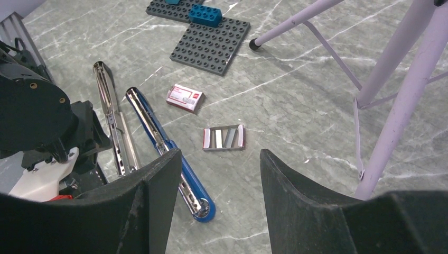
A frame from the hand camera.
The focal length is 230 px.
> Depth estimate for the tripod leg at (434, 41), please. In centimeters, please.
15 centimeters
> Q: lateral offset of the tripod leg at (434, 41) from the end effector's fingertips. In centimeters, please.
14 centimeters to the right
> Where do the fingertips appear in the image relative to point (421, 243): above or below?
above
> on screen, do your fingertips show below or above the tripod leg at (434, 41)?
below
